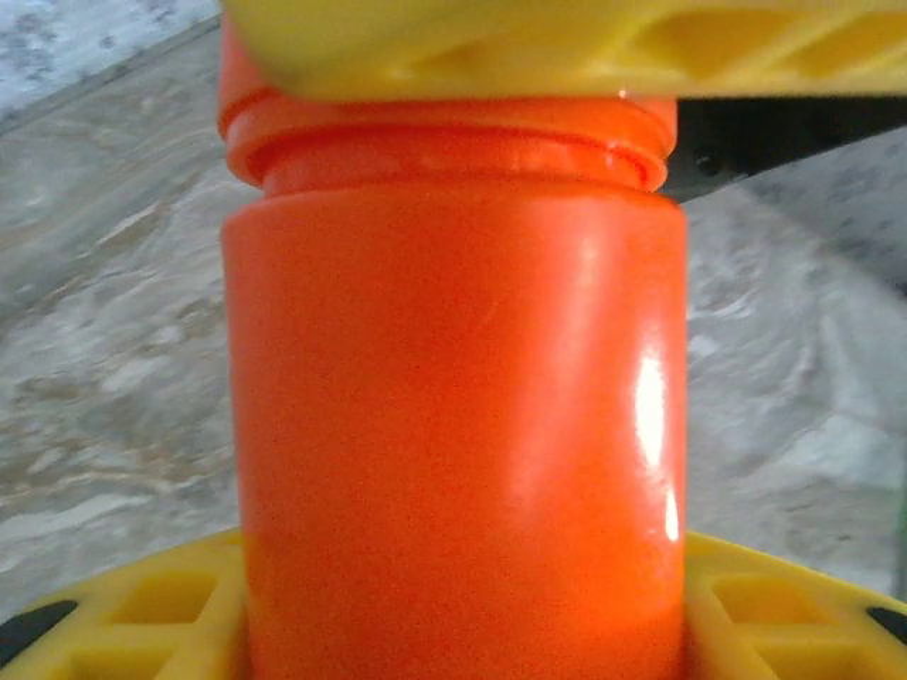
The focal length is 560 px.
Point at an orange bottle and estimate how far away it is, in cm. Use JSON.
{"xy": [458, 272], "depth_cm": 4.8}
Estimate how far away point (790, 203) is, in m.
0.638
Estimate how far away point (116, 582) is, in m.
0.065
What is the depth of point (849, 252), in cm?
64.2
